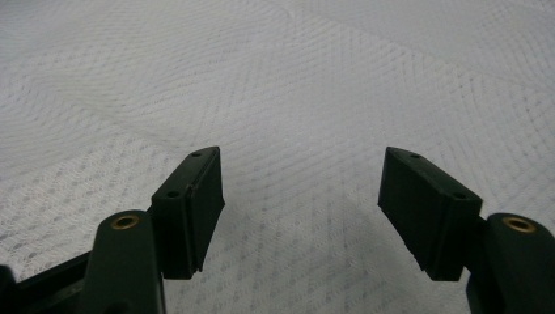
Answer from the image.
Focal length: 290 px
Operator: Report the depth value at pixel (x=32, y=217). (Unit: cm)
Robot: Roughly 11.4 cm from the viewpoint.
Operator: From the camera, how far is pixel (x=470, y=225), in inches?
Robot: Pixel (x=470, y=225) sits about 2.7 in away.
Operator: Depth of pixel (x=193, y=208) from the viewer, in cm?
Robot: About 7.0 cm.
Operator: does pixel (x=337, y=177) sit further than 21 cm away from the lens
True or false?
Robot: false
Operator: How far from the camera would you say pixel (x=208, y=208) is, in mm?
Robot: Maybe 84 mm.
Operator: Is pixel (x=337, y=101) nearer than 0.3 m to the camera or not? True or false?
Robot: true
